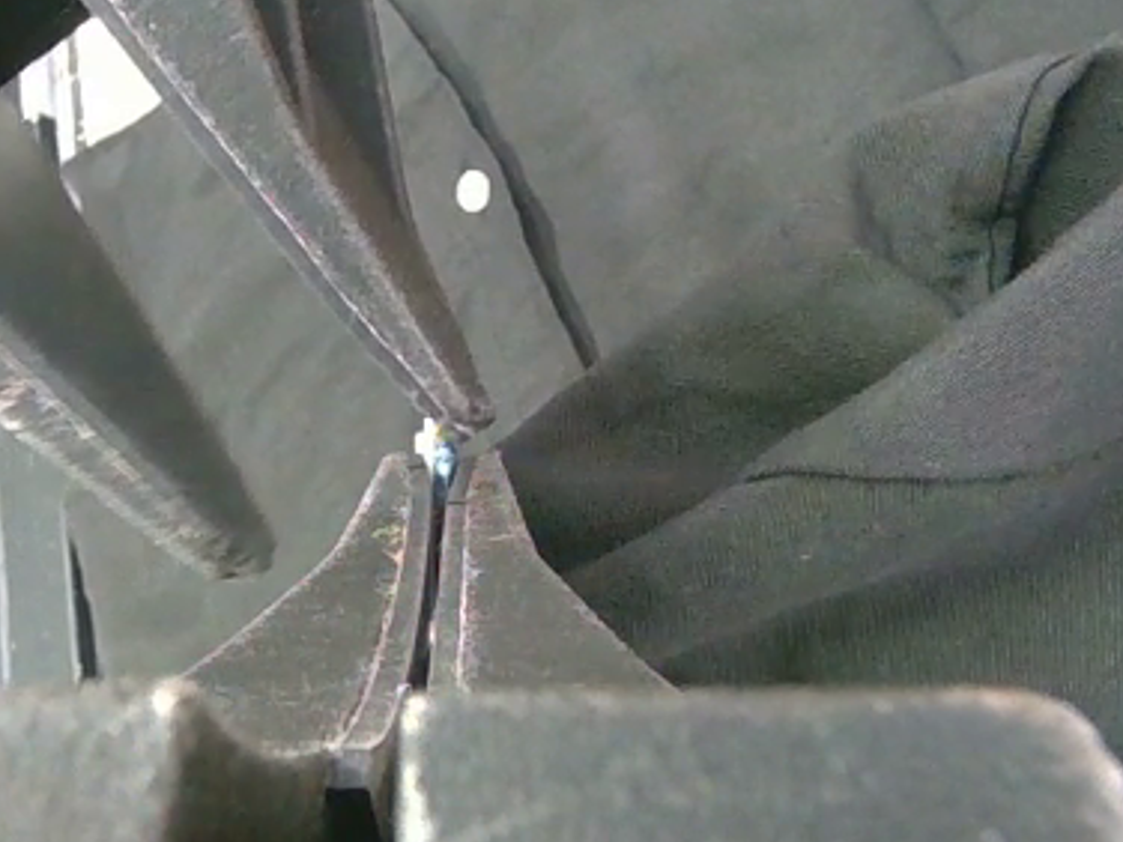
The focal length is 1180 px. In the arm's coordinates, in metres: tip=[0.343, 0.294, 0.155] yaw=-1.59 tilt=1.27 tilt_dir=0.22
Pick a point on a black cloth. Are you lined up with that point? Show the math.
Black cloth: pixel (924, 31)
Where the gripper would land if lowered vertically: (613, 520)
Gap right in the picture ≈ 0.032 m
Gap up in the picture ≈ 0.119 m
Picture right, in the arm's axes = (cos(yaw), sin(yaw)) = (cos(-1.59), sin(-1.59)) = (-0.019, -1.000)
Picture up, in the arm's axes = (-sin(yaw), cos(yaw)) = (1.000, -0.019)
Move = gap right * picture right + gap up * picture up = 0.032 * (-0.019, -1.000) + 0.119 * (1.000, -0.019) = (0.118, -0.034) m
Goal = tip + move = (0.343, 0.294) + (0.118, -0.034) = (0.461, 0.260) m
Length of the move = sqrt(0.118^2 + (-0.034)^2) = 0.123 m
Lined up (within 0.02 m)? 0.123 >= 0.02, so no
